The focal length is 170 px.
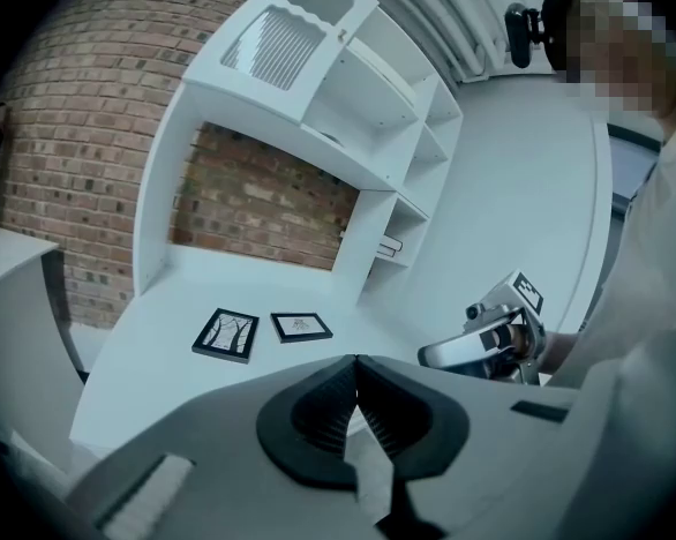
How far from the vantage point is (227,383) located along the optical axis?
24.8 centimetres

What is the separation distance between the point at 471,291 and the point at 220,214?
42.91 inches

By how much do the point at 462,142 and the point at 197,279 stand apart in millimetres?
1383

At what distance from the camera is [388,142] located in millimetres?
653

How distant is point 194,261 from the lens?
1.795 feet

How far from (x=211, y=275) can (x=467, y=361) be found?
738 millimetres

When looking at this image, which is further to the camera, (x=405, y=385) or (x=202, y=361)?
(x=202, y=361)

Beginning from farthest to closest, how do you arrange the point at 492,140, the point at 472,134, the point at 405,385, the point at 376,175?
the point at 472,134, the point at 492,140, the point at 376,175, the point at 405,385

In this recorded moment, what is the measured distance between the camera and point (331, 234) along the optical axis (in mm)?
894

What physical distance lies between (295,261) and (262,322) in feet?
1.45

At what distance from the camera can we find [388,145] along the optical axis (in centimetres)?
65.3

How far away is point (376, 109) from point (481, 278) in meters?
0.85

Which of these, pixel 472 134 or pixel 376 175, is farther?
pixel 472 134

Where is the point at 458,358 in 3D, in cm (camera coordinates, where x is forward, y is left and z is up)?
(13.4, -11.3, -8.5)

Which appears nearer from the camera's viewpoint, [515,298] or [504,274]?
[515,298]

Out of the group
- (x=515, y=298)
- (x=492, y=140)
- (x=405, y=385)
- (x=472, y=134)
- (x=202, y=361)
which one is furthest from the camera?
(x=472, y=134)

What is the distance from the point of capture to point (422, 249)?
0.84 metres

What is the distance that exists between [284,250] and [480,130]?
123.5 cm

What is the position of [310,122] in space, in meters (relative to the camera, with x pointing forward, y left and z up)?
(0.568, 0.116, 0.574)

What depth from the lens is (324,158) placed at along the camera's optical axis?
54.1 centimetres

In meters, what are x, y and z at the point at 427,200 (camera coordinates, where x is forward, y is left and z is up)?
(0.789, -0.450, 0.358)

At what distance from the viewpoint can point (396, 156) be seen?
61.9 centimetres

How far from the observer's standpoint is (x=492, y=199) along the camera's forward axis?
60.5 centimetres
